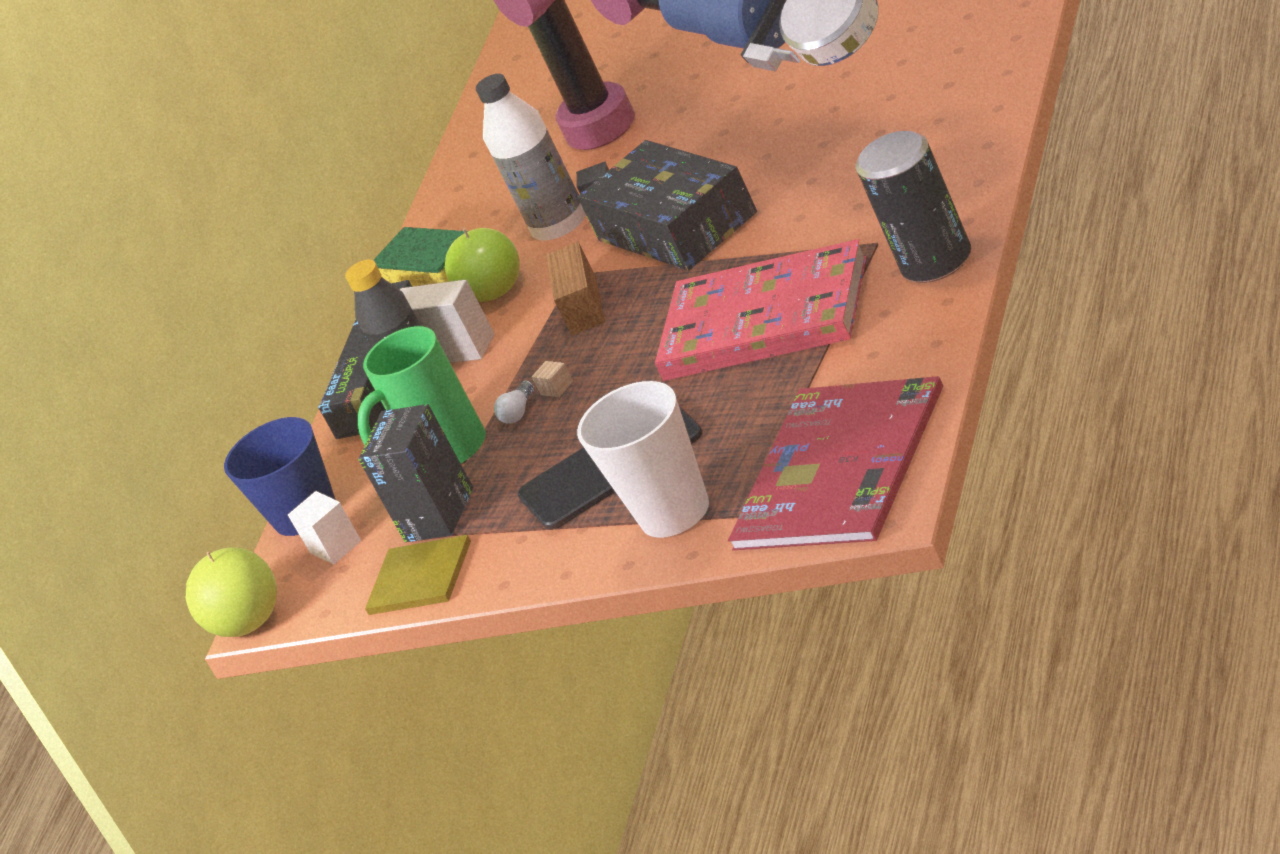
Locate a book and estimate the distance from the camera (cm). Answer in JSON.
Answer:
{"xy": [761, 310], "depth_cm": 317.4}

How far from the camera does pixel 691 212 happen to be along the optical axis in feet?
10.816

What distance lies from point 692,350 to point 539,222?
0.340 m

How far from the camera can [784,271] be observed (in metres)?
3.210

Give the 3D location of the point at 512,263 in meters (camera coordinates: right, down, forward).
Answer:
(-0.119, -0.153, 3.385)

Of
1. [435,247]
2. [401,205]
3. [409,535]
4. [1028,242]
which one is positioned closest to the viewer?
[409,535]

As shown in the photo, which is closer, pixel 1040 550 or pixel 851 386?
pixel 851 386

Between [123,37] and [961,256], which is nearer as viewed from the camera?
[961,256]

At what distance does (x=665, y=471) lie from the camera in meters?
2.955

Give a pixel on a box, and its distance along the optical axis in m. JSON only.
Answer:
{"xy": [416, 473], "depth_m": 3.085}

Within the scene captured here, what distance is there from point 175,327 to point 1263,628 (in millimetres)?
1333

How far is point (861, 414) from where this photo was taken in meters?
3.013

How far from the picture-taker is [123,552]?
337.1 centimetres

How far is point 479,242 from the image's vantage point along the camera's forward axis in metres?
3.378

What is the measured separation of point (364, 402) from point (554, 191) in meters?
0.370

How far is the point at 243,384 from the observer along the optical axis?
11.877 ft

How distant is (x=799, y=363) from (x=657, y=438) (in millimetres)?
235

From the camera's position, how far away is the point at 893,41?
137.78 inches

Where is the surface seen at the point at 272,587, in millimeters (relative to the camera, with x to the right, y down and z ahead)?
(-317, 138, 3114)
